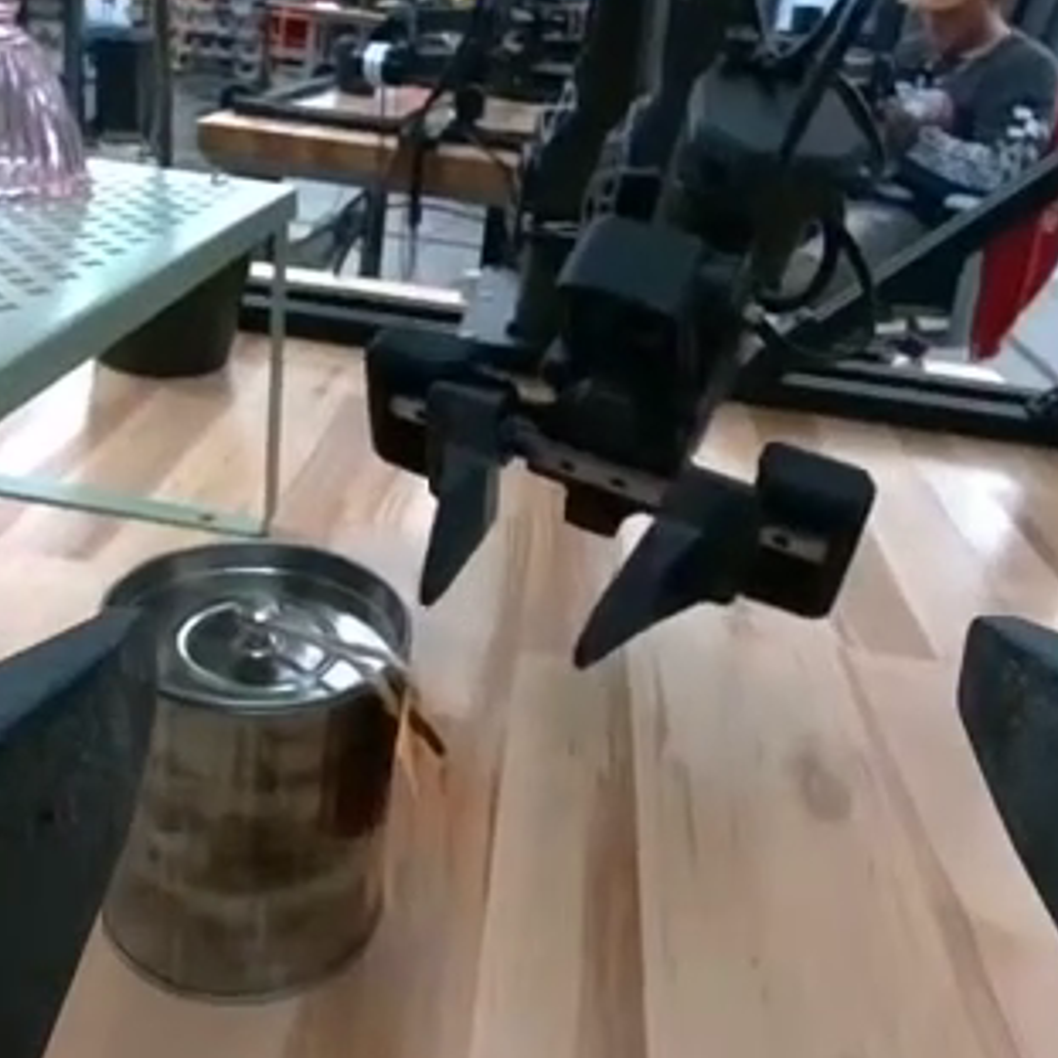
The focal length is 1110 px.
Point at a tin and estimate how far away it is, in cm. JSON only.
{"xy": [250, 773], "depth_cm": 24.2}
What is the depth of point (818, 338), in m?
0.77
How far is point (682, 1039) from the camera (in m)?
0.28
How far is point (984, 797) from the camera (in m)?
0.39
